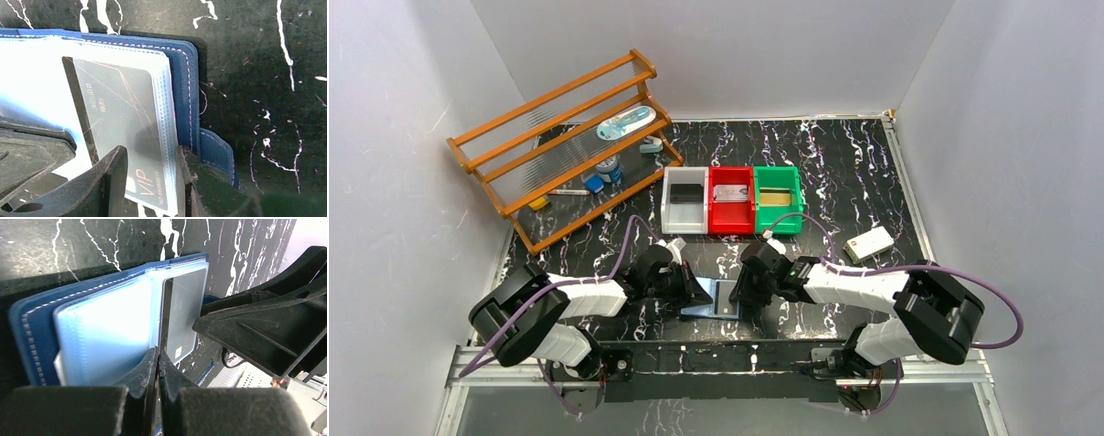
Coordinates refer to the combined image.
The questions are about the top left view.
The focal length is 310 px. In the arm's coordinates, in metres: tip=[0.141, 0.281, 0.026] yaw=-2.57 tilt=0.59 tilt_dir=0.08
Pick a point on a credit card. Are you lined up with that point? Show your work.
Credit card: pixel (120, 106)
Going straight down, the gripper lands at: (154, 146)
Error right in the image ≈ -0.017 m
Error up in the image ≈ 0.019 m
Image right, in the arm's axes = (cos(yaw), sin(yaw)) = (cos(-2.57), sin(-2.57)) = (-0.841, -0.541)
Image up, in the arm's axes = (-sin(yaw), cos(yaw)) = (0.541, -0.841)
Move = error right × image right + error up × image up = -0.017 × (-0.841, -0.541) + 0.019 × (0.541, -0.841) = (0.025, -0.007) m
Target = tip + move = (0.141, 0.281) + (0.025, -0.007) = (0.166, 0.274) m
Distance to move = √(0.025² + (-0.007)²) = 0.026 m
Lined up (within 0.02 m)? 0.026 ≥ 0.02, so no
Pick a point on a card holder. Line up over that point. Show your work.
Card holder: pixel (187, 78)
Going straight down, the gripper lands at: (154, 146)
Error right in the image ≈ 0.015 m
Error up in the image ≈ 0.040 m
Image right, in the arm's axes = (cos(yaw), sin(yaw)) = (cos(-2.57), sin(-2.57)) = (-0.841, -0.541)
Image up, in the arm's axes = (-sin(yaw), cos(yaw)) = (0.541, -0.841)
Move = error right × image right + error up × image up = 0.015 × (-0.841, -0.541) + 0.040 × (0.541, -0.841) = (0.009, -0.042) m
Target = tip + move = (0.141, 0.281) + (0.009, -0.042) = (0.150, 0.239) m
Distance to move = √(0.009² + (-0.042)²) = 0.043 m
Lined up before the move (within 0.02 m)? 0.043 ≥ 0.02, so no
